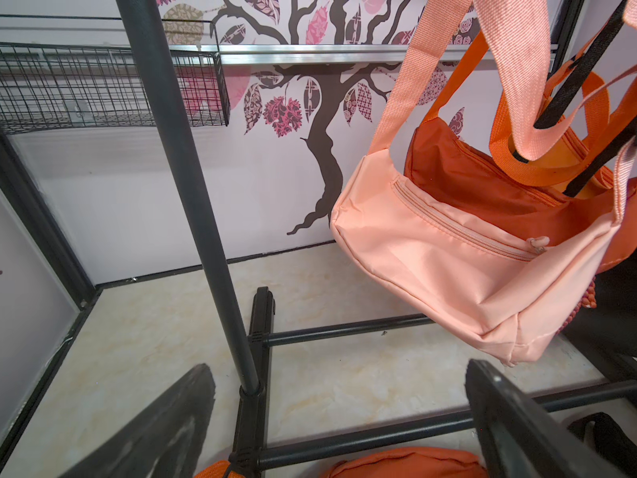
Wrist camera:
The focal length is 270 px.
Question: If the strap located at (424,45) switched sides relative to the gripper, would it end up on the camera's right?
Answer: No.

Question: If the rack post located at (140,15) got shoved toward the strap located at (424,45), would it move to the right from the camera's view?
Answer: Yes.

